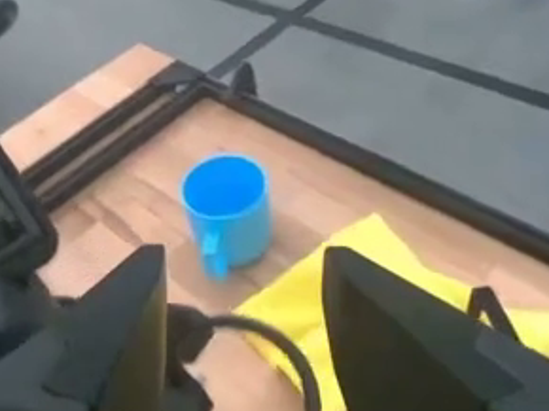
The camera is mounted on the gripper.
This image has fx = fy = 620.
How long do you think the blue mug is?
about 11.6 centimeters
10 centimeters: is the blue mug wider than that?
no
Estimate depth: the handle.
about 60.2 centimeters
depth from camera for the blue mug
about 66.8 centimeters
